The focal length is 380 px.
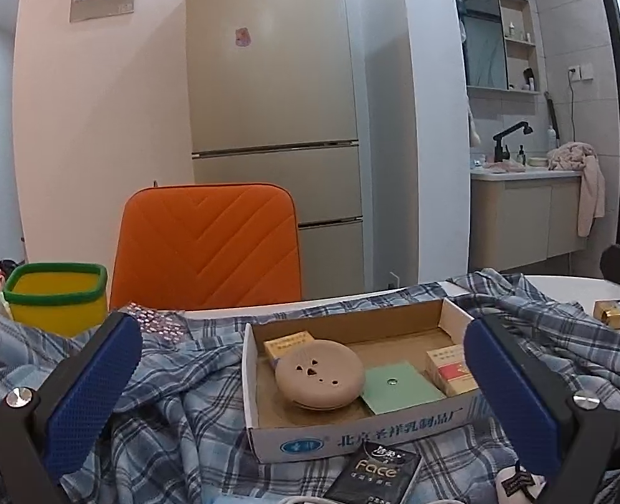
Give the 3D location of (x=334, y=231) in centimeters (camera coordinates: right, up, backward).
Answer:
(7.9, 6.5, -124.5)

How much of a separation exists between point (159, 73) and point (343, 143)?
90.8 cm

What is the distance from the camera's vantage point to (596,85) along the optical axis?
150.8 centimetres

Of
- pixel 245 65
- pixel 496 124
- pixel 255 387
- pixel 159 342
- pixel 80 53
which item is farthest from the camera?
pixel 496 124

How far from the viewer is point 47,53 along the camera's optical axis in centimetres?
128.1

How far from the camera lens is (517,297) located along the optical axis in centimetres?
45.6

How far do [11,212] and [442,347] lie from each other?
140.21 inches

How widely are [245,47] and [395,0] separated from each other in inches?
26.65

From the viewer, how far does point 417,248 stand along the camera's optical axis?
56.44 inches

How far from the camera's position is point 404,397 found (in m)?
0.33

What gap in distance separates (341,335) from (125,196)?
55.99 inches

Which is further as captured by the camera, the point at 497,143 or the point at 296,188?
the point at 497,143

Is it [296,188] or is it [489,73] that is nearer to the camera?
[296,188]

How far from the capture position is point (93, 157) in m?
1.46

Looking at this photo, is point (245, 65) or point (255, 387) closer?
point (255, 387)

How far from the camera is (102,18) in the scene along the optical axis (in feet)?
4.28

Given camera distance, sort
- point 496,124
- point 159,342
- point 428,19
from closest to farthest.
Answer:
1. point 159,342
2. point 428,19
3. point 496,124

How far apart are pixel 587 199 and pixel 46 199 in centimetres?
260.3

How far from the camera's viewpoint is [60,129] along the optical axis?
139.3 centimetres

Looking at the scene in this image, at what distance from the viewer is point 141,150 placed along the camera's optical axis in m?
1.51

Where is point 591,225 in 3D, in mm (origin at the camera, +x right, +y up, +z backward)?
(1437, 85, -1570)

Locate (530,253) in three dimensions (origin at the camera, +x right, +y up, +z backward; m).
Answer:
(1.025, -0.034, -1.574)

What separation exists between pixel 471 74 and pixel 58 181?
2137mm
